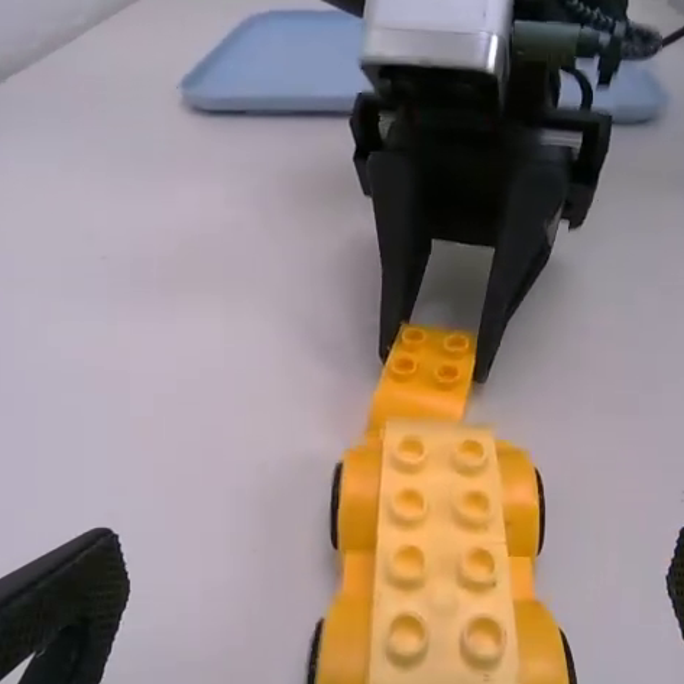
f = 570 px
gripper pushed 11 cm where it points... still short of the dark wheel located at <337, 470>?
No.
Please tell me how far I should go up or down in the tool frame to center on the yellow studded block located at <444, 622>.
Down 3.3 cm.
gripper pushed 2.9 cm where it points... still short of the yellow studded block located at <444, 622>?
No.
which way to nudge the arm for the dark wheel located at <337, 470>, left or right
Left.
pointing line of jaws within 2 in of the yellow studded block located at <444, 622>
Yes.
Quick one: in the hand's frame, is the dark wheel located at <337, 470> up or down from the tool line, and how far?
Down 3.3 cm.
